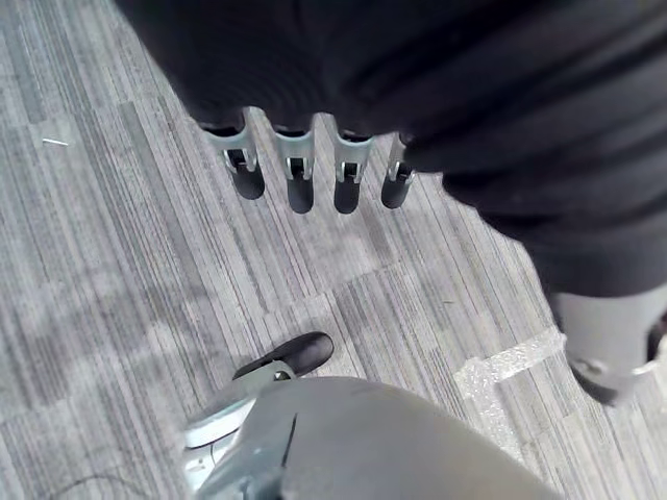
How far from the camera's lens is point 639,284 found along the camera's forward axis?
82mm

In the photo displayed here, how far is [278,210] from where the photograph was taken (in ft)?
1.948

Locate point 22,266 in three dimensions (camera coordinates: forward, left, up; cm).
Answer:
(51.5, 51.3, 0.5)

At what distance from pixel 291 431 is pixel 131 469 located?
0.520 meters

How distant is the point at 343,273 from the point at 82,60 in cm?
60.2

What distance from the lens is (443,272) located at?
62.9 cm

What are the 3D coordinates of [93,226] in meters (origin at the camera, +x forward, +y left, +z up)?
(0.541, 0.416, 0.072)

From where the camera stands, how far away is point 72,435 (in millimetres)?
497

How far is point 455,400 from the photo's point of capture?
601mm

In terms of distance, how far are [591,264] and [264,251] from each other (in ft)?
1.766

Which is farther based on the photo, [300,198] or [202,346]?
[202,346]

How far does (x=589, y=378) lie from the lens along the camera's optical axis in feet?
0.371

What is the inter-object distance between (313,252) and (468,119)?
1.734 ft

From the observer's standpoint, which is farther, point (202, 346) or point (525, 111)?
point (202, 346)

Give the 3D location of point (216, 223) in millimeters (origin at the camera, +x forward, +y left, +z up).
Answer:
(573, 223, 81)

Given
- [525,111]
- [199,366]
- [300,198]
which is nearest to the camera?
[525,111]

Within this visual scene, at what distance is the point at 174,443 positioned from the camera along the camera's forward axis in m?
0.520

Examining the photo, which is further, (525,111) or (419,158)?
(419,158)

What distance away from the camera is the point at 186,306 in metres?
0.547

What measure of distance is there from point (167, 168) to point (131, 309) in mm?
252

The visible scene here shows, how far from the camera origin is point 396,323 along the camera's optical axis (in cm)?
60.2

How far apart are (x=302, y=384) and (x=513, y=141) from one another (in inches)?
6.84

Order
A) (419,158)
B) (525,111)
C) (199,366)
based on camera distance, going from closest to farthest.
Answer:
(525,111) < (419,158) < (199,366)
